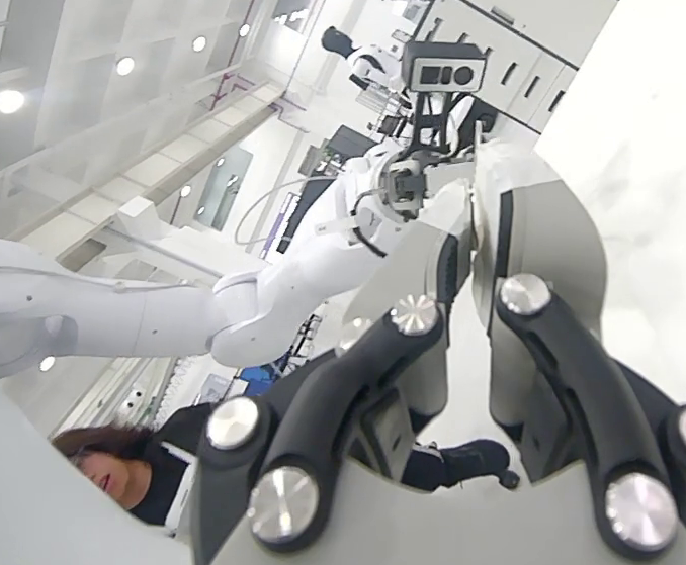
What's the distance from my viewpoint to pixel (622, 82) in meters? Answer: 0.42 m.
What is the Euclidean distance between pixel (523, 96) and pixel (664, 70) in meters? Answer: 1.61 m.
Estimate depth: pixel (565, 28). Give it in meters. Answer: 1.64 m.
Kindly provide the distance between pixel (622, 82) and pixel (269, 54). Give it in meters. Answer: 6.02 m.
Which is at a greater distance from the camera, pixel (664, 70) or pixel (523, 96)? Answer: Pixel (523, 96).
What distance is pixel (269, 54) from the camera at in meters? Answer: 5.74 m.
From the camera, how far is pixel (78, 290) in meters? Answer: 0.60 m.
